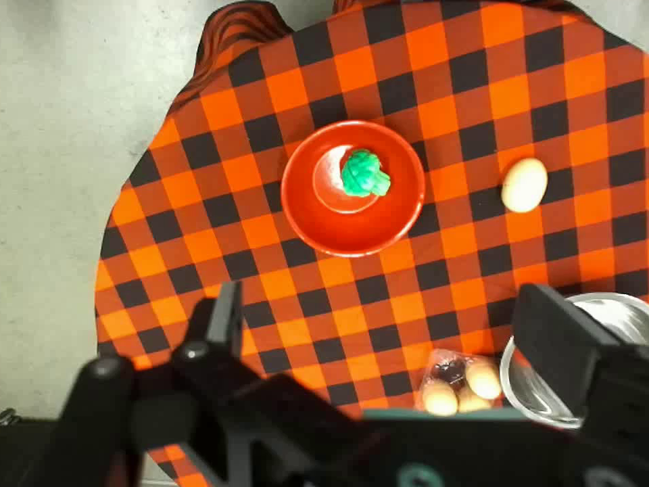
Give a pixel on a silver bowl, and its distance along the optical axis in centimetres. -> x=634, y=322, 65.1 cm
